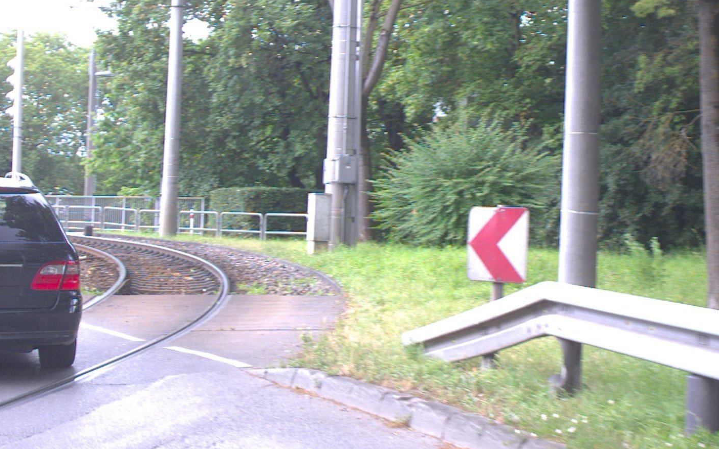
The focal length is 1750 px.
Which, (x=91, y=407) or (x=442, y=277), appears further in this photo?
(x=442, y=277)

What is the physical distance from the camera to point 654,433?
28.0 ft

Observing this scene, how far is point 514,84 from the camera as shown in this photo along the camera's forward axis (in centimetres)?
4051

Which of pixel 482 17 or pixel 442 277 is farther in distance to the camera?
pixel 482 17

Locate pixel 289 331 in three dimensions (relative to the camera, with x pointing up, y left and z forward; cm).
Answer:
(-99, 66, 1637)

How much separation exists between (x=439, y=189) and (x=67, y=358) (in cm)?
1863

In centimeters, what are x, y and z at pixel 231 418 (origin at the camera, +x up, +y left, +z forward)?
(-116, 77, 1055)

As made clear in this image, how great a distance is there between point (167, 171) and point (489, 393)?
1742 inches

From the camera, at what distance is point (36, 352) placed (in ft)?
38.7

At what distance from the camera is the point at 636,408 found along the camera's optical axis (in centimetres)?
901

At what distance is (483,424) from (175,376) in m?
3.66

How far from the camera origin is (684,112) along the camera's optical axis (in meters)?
36.7

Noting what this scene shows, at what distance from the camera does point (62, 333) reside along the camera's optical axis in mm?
11772

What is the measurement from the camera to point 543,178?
31.3m

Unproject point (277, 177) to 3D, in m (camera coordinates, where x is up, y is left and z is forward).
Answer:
(1.40, 2.44, 52.25)

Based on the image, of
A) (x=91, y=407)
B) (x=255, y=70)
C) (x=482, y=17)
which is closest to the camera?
(x=91, y=407)

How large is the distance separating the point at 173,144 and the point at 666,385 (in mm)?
42039

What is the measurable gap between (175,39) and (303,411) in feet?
137

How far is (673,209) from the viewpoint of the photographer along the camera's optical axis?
38.2 metres

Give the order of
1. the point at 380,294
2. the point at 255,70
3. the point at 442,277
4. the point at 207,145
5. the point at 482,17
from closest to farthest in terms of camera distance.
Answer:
the point at 380,294 → the point at 442,277 → the point at 482,17 → the point at 255,70 → the point at 207,145

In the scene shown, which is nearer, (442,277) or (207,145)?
(442,277)

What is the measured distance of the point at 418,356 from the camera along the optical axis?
41.4 ft

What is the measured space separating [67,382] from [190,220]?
3154 cm
